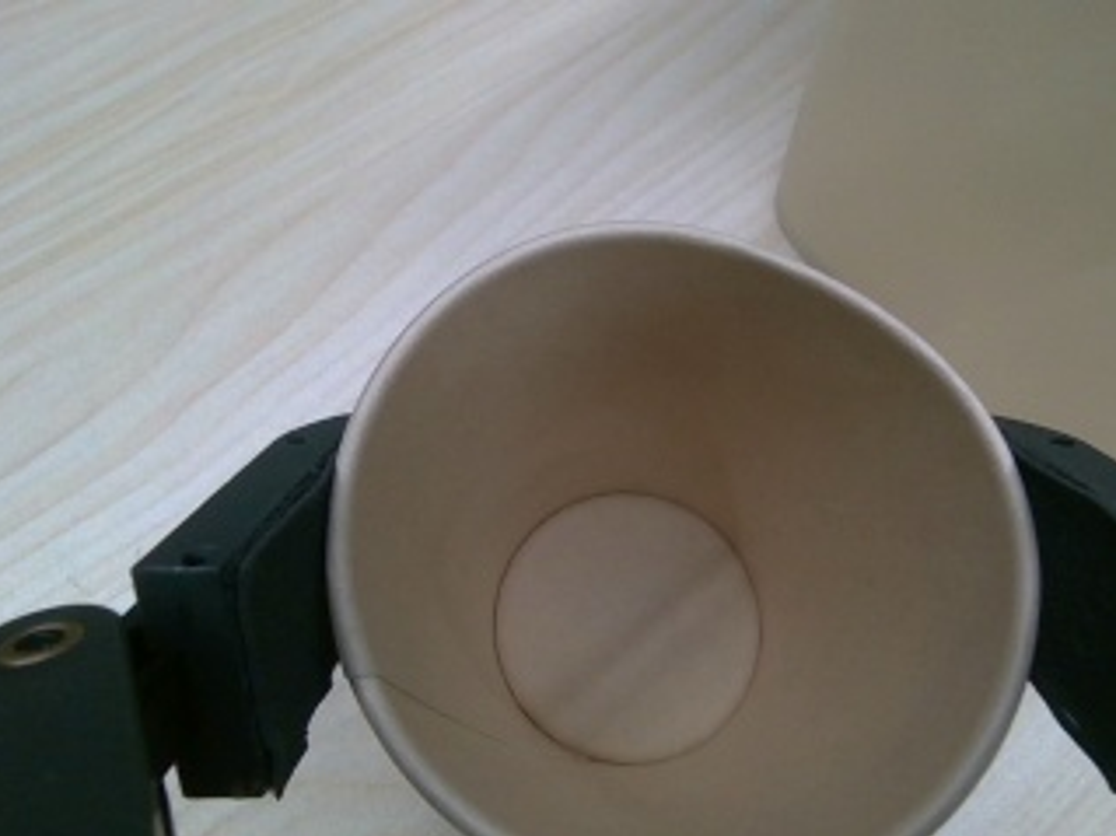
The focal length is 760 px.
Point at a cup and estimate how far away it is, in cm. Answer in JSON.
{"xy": [683, 561], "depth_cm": 15.0}
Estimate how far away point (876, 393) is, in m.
0.090
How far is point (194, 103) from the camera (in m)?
0.220
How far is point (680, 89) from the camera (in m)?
0.227
